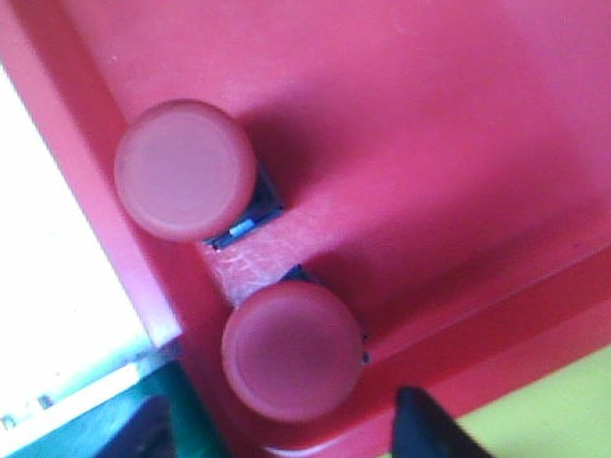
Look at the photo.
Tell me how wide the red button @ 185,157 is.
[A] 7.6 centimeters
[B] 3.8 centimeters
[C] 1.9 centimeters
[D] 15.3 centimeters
B
